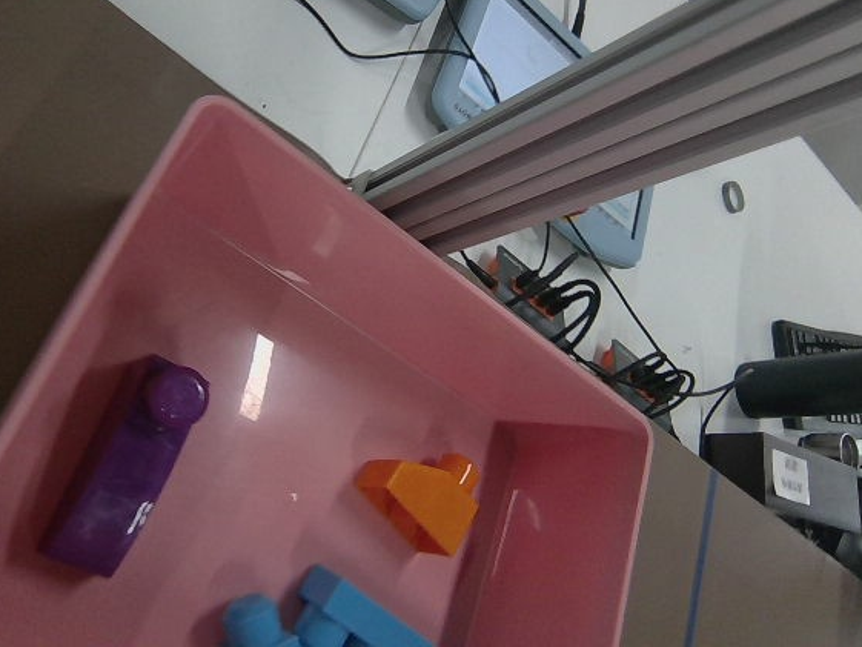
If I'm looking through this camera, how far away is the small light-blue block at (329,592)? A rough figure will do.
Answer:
36cm
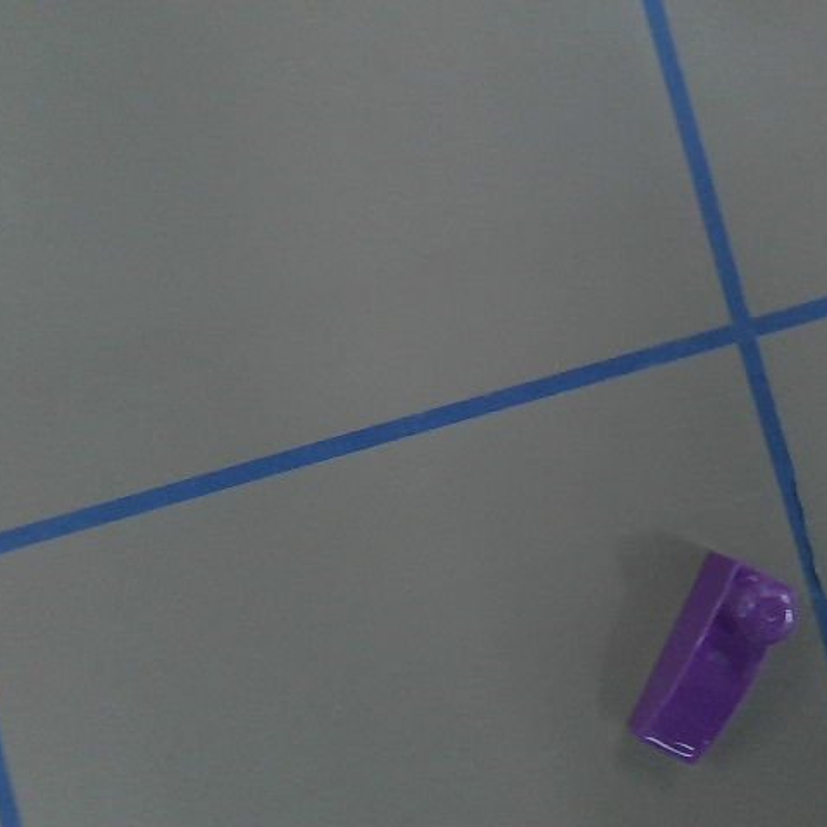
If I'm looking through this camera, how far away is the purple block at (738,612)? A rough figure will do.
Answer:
34cm
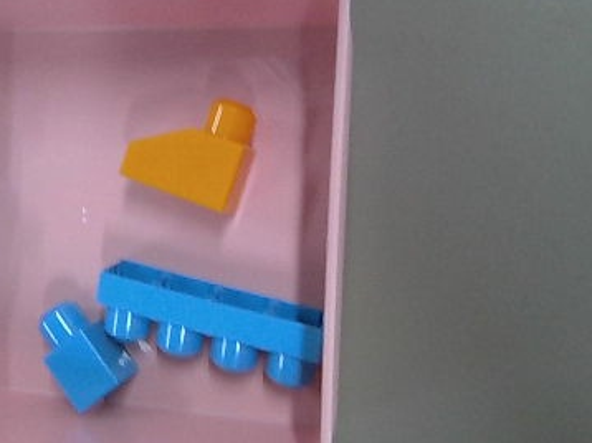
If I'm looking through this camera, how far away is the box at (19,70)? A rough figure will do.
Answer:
47cm
